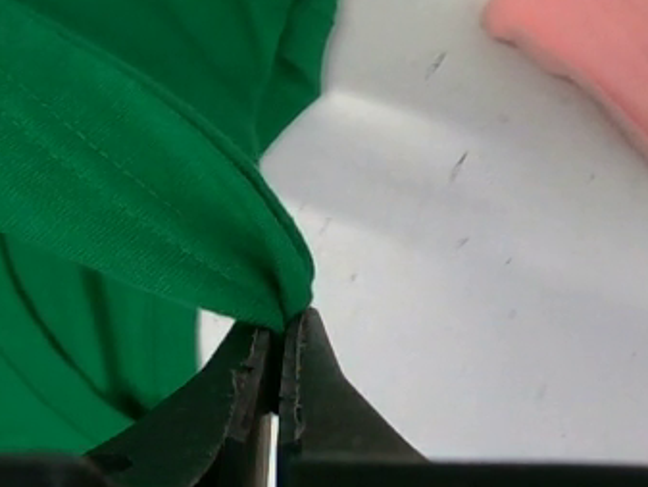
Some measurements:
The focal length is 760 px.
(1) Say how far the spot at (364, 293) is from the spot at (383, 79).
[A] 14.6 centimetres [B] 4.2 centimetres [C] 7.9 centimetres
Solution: C
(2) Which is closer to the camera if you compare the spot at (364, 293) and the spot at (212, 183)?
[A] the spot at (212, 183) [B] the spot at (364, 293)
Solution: A
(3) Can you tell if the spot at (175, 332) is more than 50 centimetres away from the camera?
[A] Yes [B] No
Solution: B
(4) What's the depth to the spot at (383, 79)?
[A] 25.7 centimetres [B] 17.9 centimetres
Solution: A
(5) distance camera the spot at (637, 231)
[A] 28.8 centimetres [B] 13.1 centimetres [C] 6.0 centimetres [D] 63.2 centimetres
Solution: A
